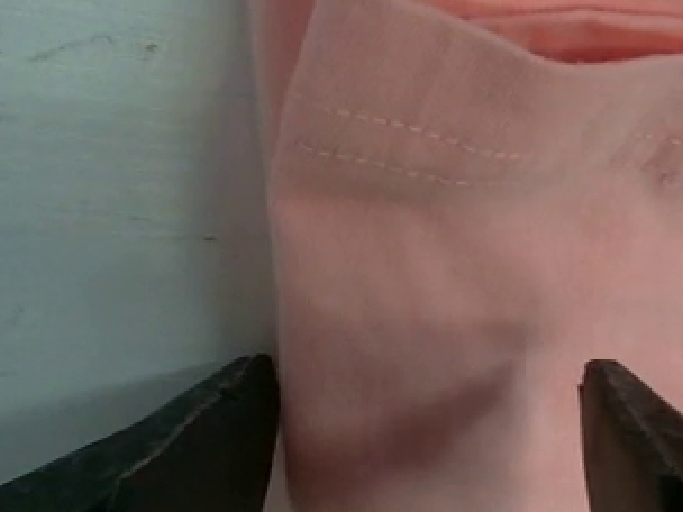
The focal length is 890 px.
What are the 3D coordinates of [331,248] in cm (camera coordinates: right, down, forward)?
(-0.1, -0.1, 13.5)

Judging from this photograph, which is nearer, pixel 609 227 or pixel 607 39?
pixel 607 39

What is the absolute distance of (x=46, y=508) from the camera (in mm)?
86

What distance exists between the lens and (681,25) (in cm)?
13.6

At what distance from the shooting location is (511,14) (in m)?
0.127

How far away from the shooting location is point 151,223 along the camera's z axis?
0.137m

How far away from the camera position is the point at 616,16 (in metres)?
0.132

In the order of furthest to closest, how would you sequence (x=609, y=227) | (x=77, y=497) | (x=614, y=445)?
(x=609, y=227), (x=614, y=445), (x=77, y=497)

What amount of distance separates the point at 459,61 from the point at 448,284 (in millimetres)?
40

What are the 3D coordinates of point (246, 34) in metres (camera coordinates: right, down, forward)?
(-0.014, -0.032, 0.133)

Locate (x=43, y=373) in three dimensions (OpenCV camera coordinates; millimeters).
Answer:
(-44, 18, 139)

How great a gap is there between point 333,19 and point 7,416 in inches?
3.02

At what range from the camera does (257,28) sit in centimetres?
13.0

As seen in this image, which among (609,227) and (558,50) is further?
(609,227)

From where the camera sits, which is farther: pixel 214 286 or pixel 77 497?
pixel 214 286

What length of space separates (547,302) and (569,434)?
31 mm

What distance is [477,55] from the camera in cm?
12.1

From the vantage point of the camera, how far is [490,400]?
0.157 m

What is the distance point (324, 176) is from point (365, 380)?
36 millimetres

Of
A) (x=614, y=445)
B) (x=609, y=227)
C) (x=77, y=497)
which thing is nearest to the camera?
(x=77, y=497)

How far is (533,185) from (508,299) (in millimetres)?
22

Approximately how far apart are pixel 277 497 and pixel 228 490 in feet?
0.148

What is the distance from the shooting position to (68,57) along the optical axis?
0.407ft
